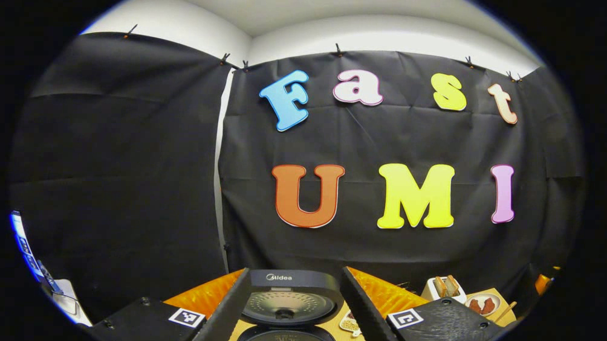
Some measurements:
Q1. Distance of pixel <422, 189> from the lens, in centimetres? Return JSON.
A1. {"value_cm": 60.4}

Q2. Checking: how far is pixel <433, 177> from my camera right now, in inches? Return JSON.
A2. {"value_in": 23.5}

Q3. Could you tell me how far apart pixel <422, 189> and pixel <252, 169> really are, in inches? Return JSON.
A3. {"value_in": 27.8}

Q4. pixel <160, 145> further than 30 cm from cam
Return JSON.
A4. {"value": true}

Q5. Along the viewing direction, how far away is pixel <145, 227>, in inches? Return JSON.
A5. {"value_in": 19.4}

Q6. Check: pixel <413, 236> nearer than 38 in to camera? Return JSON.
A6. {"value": true}

